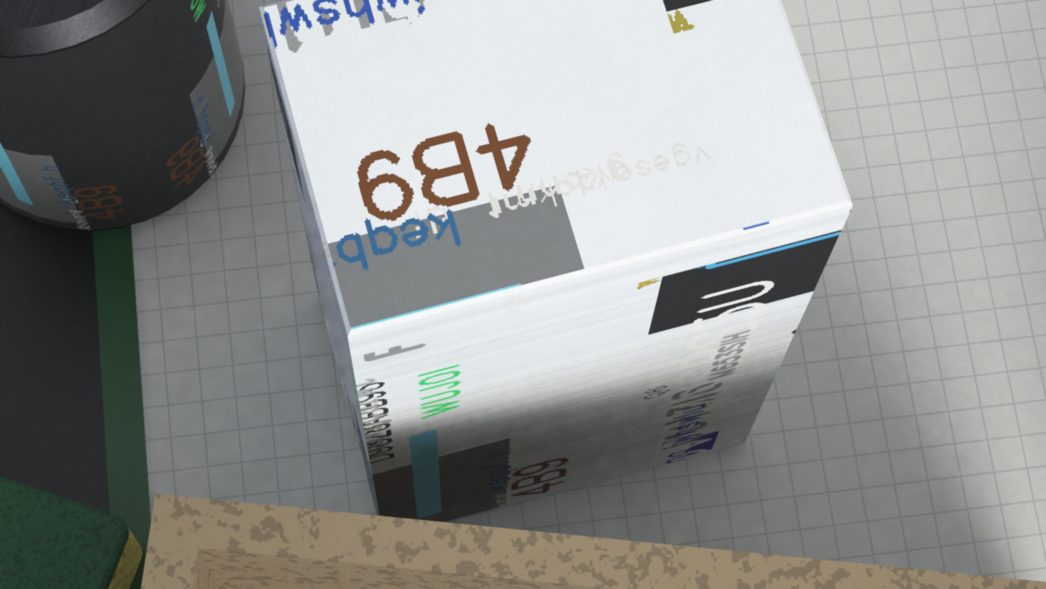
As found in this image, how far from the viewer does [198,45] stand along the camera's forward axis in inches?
19.45

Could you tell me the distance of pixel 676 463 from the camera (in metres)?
0.536

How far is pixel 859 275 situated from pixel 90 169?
0.619 feet

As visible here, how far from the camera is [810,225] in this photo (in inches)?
15.29

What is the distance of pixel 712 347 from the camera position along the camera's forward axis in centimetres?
44.6

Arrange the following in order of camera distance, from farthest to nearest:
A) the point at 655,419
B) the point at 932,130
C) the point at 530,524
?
the point at 932,130, the point at 530,524, the point at 655,419

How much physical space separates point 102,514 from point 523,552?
133 millimetres

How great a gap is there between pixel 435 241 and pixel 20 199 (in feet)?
0.613

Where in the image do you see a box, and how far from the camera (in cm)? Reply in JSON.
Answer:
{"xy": [551, 230], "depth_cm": 38.1}

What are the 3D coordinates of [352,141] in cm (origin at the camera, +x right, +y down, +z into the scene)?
(-3.0, -2.6, 38.5)

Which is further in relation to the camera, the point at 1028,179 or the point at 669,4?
the point at 1028,179

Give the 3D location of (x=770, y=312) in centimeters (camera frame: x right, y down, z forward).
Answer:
(4.8, 0.3, 43.4)

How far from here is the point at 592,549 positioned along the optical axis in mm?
407

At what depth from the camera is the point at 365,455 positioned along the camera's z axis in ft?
1.570

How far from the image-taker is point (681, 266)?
0.390 metres

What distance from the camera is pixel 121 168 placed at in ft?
1.685

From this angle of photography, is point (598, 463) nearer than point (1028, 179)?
Yes
